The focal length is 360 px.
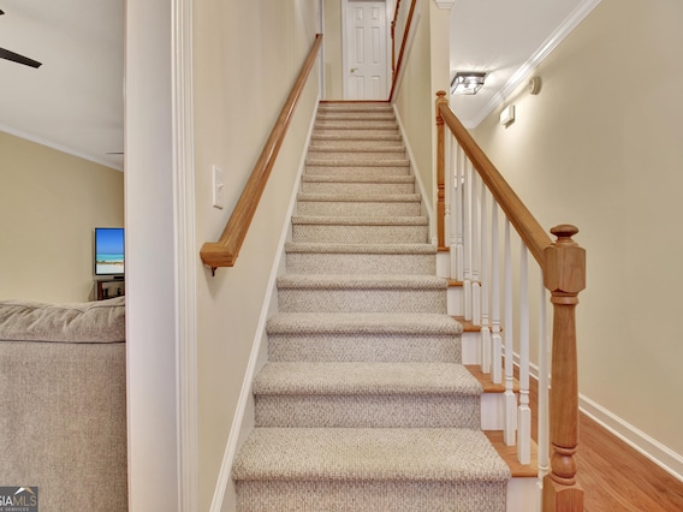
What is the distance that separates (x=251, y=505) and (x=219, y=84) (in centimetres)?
134

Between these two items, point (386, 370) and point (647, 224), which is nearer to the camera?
point (386, 370)

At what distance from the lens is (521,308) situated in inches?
47.7

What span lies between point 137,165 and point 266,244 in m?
0.85

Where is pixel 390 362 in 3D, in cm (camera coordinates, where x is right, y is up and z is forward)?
(22, -48, 159)

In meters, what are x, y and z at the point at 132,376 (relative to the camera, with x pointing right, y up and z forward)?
(-0.52, -0.30, 0.89)

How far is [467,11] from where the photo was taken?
2357mm

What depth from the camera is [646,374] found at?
5.96 ft

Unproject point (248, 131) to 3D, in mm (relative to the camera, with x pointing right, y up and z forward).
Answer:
(-366, 489, 1409)

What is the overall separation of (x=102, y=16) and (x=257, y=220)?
6.15 ft

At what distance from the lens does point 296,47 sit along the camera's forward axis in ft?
8.88

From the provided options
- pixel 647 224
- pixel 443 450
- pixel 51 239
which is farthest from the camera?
pixel 51 239

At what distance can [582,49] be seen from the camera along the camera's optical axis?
7.53 feet

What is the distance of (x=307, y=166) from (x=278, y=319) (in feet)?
5.37

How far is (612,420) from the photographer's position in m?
2.03

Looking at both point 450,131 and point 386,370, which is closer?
point 386,370

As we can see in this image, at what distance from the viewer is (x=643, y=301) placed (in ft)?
6.02

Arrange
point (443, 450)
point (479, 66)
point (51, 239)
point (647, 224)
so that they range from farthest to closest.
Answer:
point (51, 239), point (479, 66), point (647, 224), point (443, 450)

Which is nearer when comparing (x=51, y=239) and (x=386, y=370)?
(x=386, y=370)

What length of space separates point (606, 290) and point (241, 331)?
6.91 ft

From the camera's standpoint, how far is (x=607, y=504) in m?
1.44

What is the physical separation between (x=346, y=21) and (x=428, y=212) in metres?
4.60

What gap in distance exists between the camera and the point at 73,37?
244 cm
